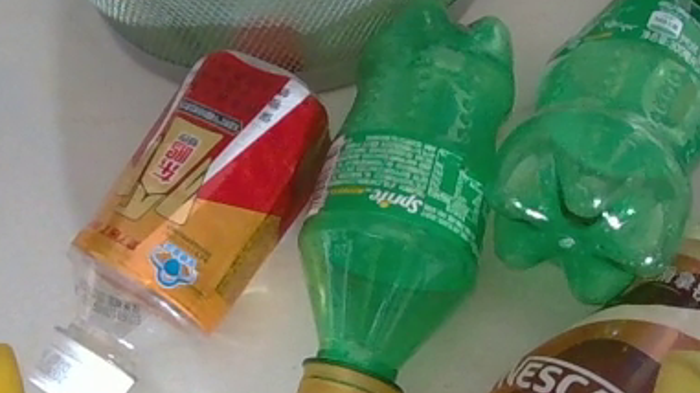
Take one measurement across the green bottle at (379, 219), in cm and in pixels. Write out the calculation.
Real size ≈ 5.7 cm
Opposite edges: (311, 202), (482, 247)
Apparent size = √((482 − 311)² + (247 − 202)²) = 177 px
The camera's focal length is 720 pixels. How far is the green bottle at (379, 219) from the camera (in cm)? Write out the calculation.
Depth = focal length × real size / apparent size = 720 × 5.7 / 177 = 23.2 cm
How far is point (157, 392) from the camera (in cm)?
25.9
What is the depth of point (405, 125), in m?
0.243
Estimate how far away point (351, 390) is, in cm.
21.3
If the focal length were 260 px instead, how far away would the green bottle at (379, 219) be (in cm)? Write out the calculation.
Depth = focal length × real size / apparent size = 260 × 5.7 / 177 = 8.4 cm
